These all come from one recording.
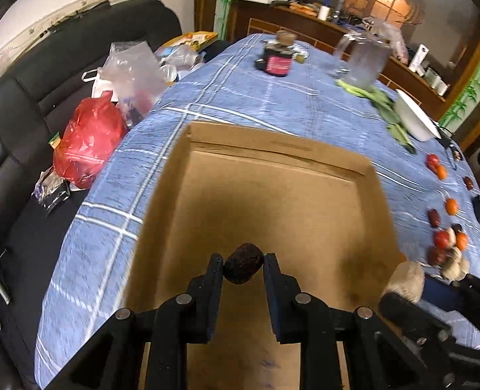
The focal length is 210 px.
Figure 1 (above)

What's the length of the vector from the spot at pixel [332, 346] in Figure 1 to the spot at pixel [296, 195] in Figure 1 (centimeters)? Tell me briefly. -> Close to 15.7 cm.
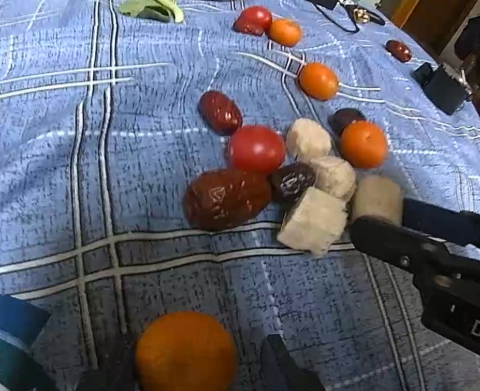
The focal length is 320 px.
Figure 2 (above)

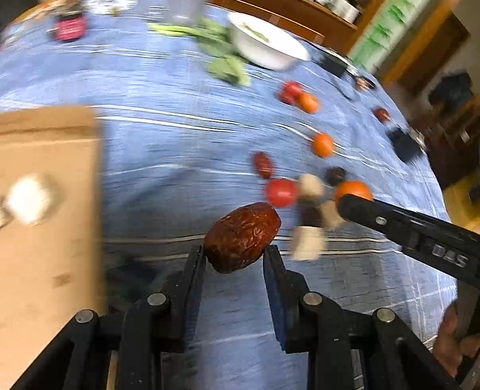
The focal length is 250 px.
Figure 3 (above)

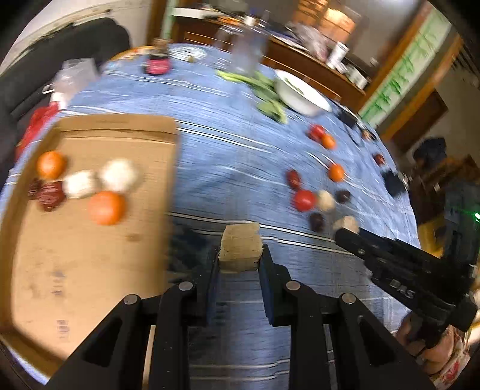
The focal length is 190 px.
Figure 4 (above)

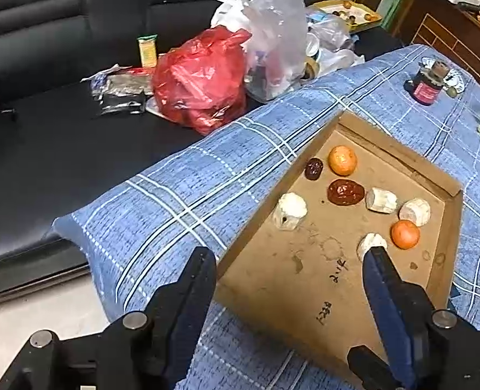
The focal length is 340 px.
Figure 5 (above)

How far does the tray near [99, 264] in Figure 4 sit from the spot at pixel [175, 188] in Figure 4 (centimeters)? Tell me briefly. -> approx 11.6 cm
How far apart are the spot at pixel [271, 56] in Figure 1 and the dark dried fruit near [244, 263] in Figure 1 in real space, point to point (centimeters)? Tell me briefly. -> I get 34.4 cm.
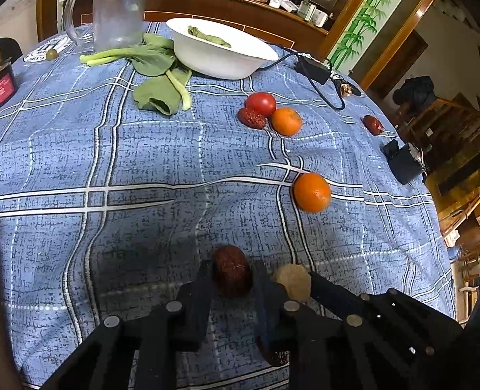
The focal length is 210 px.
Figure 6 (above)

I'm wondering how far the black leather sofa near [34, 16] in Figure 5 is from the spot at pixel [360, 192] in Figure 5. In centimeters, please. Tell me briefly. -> Around 95.5 cm, point to point.
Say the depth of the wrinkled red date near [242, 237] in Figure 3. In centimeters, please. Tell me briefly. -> 11.5 cm, roughly.
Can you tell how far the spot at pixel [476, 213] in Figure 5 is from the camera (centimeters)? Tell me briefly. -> 41.3 cm.
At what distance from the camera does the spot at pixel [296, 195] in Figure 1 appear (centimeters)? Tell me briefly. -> About 19.5 cm.
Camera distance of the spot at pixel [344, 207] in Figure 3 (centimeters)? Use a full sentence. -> The spot at pixel [344, 207] in Figure 3 sits about 17.2 cm away.
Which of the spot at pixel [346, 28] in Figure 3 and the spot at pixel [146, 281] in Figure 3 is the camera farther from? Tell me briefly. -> The spot at pixel [346, 28] in Figure 3 sits farther back.
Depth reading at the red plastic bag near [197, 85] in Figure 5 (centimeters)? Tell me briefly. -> Roughly 74.6 cm.
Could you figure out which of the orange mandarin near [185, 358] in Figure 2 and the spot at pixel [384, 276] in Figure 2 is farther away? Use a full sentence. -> The more distant is the spot at pixel [384, 276] in Figure 2.
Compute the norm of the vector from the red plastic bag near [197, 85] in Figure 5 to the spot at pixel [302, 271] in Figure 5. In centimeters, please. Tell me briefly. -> It's about 56.7 cm.
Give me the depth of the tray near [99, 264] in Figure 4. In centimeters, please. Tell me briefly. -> The tray near [99, 264] in Figure 4 sits about 12.8 cm away.
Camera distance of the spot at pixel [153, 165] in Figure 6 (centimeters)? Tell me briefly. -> 14.6 cm or so.
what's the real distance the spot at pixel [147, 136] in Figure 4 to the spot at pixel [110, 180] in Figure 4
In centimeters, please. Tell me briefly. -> Looks like 9.3 cm.
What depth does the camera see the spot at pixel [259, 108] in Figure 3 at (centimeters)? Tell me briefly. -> Maybe 31.0 cm.
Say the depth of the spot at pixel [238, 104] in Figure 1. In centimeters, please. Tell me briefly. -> It's 25.1 cm away.
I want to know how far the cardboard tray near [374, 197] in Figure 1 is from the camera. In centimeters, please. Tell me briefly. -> 18.7 cm or so.
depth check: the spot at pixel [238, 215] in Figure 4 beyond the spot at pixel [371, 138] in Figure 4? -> no
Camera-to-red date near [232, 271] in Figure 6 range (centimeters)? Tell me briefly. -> Looks like 11.1 cm.
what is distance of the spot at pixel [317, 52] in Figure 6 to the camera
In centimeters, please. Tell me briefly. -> It's 66.1 cm away.
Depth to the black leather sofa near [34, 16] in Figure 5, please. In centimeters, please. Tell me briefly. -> Approximately 72.7 cm.
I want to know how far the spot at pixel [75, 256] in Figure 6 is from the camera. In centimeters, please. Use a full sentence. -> The spot at pixel [75, 256] in Figure 6 sits about 8.6 cm away.
